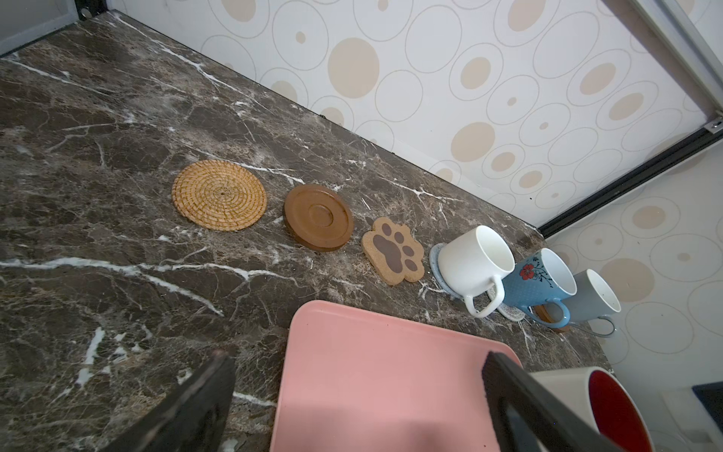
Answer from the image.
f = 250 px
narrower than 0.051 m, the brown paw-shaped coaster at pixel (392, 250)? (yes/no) no
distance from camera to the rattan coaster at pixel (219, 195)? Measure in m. Around 0.320 m.
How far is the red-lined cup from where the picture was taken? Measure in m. Maybe 0.232 m.
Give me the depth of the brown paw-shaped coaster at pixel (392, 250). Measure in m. Looks like 0.417 m.
